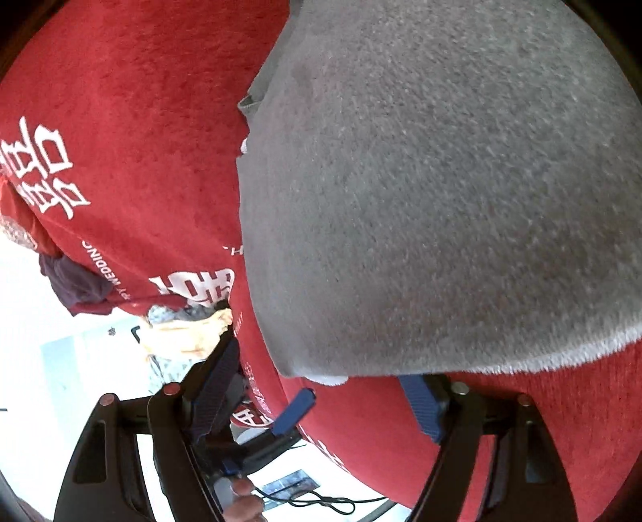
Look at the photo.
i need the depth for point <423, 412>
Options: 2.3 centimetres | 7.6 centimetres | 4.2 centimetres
7.6 centimetres

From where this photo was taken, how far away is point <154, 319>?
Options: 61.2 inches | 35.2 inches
35.2 inches

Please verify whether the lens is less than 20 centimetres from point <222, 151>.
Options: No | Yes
No

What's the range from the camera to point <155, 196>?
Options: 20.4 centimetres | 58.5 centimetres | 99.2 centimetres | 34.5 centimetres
34.5 centimetres

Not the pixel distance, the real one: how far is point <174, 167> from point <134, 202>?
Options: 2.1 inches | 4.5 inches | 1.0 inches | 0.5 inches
4.5 inches

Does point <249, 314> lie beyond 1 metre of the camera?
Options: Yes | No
No

